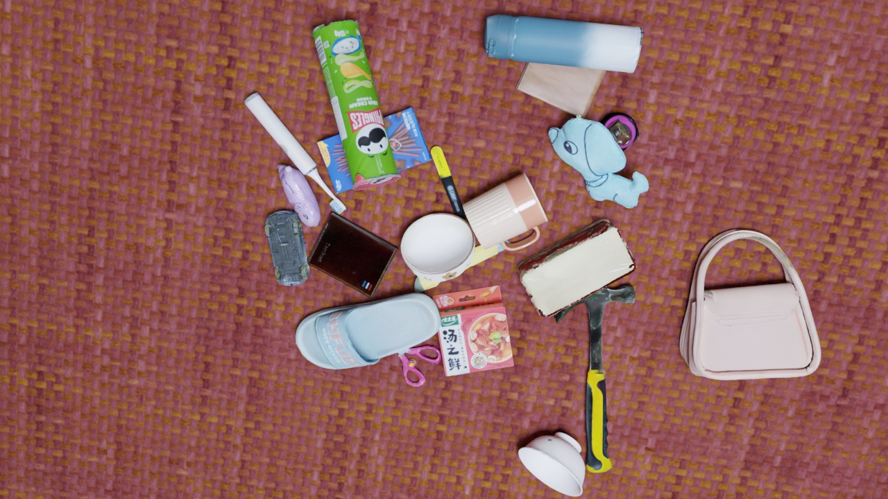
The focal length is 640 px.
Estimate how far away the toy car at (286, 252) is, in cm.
100.8
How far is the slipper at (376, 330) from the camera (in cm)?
100.3
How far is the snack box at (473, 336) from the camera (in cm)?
102.8
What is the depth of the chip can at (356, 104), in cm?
92.2
